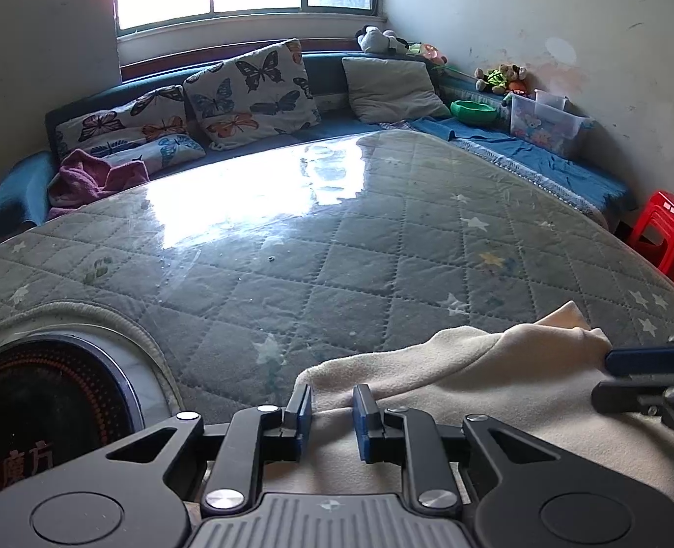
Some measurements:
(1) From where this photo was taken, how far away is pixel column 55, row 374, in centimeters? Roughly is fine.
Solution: 19
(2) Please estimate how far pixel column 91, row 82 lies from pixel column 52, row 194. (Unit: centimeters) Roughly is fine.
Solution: 70
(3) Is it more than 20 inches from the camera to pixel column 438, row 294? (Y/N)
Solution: N
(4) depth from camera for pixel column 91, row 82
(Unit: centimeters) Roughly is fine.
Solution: 129
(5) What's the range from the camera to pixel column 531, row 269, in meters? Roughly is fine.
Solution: 0.29
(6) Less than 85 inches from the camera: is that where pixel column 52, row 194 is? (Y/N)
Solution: Y
